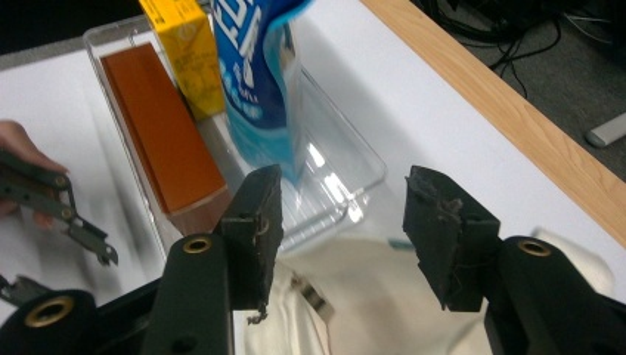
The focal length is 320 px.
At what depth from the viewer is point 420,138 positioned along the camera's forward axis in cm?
34.1

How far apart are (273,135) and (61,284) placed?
208mm

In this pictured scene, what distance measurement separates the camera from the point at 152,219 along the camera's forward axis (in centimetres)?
28.2

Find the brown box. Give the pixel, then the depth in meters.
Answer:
[164,138], 0.254 meters

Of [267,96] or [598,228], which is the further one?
[598,228]

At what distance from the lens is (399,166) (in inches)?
12.69

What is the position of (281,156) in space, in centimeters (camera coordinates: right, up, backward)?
(-2.4, 1.8, -25.7)

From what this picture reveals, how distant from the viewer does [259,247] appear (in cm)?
7.6

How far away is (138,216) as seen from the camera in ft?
0.933

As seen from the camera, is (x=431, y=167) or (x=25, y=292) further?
(x=431, y=167)

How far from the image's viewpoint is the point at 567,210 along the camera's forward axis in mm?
302

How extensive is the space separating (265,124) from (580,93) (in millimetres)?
1563

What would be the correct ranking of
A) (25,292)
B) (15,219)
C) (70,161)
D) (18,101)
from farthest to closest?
1. (18,101)
2. (70,161)
3. (15,219)
4. (25,292)

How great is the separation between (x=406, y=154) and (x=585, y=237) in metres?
0.175

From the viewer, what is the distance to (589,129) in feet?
3.889

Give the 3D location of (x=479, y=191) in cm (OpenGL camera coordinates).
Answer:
(16.3, -1.3, -31.0)

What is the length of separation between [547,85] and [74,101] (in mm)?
1576

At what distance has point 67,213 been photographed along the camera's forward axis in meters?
0.215
